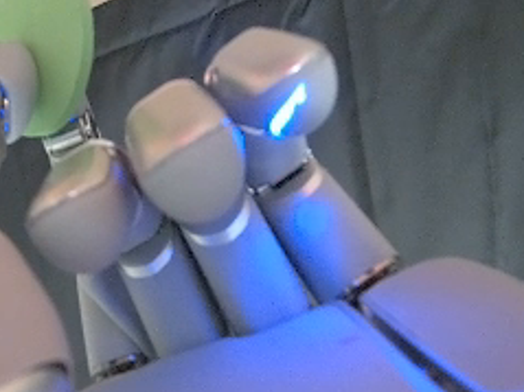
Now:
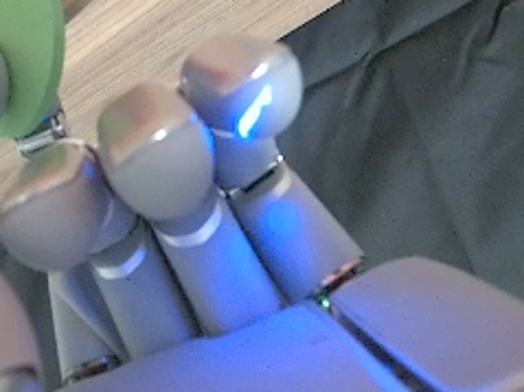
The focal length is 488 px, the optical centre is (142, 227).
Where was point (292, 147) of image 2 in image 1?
[149, 83]
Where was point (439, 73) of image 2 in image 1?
hidden
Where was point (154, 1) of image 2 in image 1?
out of view
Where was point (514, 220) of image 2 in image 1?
hidden
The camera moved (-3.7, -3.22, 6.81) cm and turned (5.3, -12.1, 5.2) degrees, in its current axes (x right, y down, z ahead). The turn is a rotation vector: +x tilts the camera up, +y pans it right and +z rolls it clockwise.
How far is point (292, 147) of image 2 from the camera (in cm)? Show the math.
In image 1: (149, 83)
Lens distortion: small, but non-square pixels can throw off triangulation
Depth by eye ≈ 49.5 cm
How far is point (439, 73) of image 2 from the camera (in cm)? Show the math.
In image 1: hidden, so can't triangulate
Depth by eye ≈ 42.5 cm
